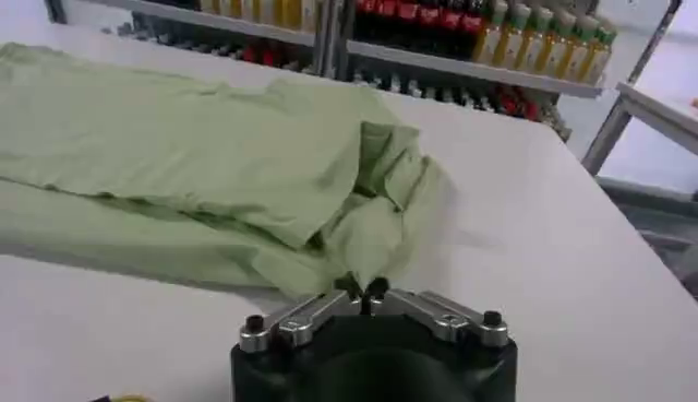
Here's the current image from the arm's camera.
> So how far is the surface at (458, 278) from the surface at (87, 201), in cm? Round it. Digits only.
29
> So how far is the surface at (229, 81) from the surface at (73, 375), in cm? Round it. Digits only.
46
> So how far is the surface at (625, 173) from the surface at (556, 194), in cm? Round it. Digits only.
210
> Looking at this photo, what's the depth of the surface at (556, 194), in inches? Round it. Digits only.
16
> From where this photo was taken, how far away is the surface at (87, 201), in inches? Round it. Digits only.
11
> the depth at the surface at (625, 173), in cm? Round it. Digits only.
203
